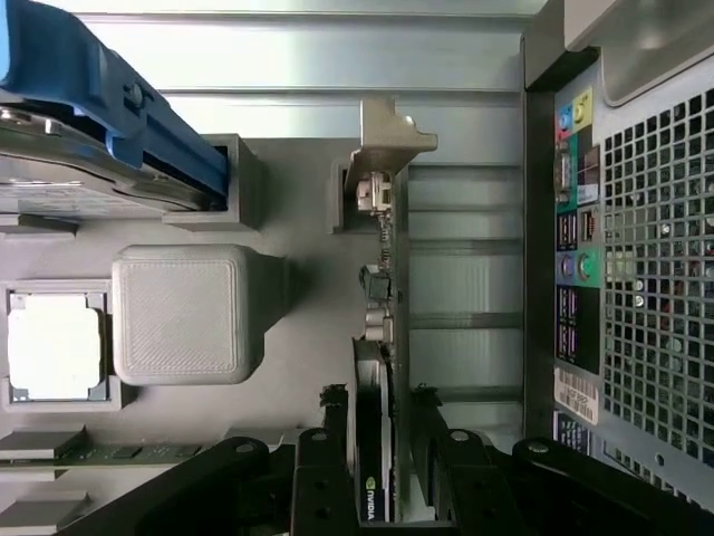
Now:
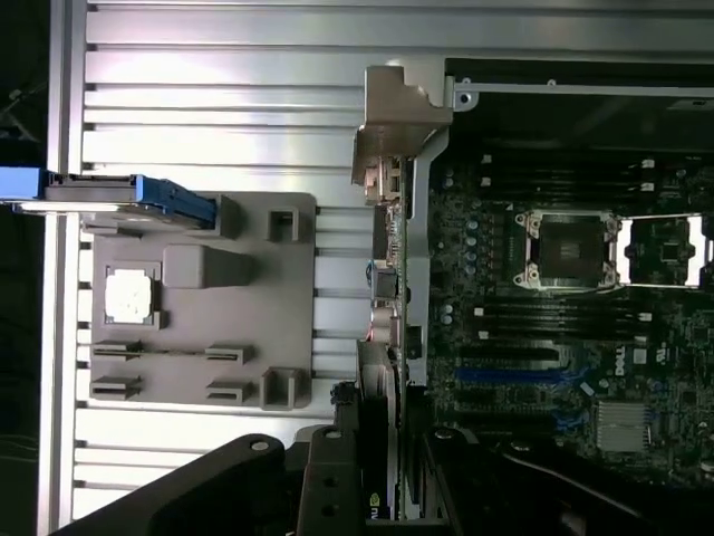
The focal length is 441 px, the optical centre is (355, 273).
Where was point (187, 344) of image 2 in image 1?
[178, 430]
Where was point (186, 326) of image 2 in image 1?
[175, 396]
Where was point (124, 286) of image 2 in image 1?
[46, 329]
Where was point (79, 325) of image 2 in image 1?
out of view
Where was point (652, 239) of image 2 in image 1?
out of view
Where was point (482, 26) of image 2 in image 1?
out of view
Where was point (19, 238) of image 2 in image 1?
out of view
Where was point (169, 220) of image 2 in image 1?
[128, 185]
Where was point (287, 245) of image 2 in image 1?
[358, 237]
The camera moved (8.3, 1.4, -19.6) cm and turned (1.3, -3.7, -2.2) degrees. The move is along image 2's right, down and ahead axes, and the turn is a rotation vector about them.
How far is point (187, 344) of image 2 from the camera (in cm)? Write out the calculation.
Match in image 1: (178, 430)
Lens distortion: small
Corrected for the turn = (178, 430) rotated by (-1.3, 3.7, 2.2) degrees = (203, 431)
Shift in y = 431 − 344 = 87 px
Pixels from centre = 431 − 273 = 158 px
Depth = (focal length × move down − pixels from centre × move ahead) ÷ shift = (441 × 1.4 − 158 × (-19.6)) ÷ 87 = (617.4 − (-3096.8)) ÷ 87 = 3714.2 ÷ 87 = 42.7 cm
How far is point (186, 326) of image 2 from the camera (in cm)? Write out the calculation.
Match in image 1: (175, 396)
Lens distortion: small
Corrected for the turn = (175, 396) rotated by (-1.3, 3.7, 2.2) degrees = (202, 397)
Shift in y = 397 − 326 = 71 px
Pixels from centre = 397 − 273 = 124 px
Depth = (focal length × move down − pixels from centre × move ahead) ÷ shift = (441 × 1.4 − 124 × (-19.6)) ÷ 71 = (617.4 − (-2430.4)) ÷ 71 = 3047.8 ÷ 71 = 42.9 cm
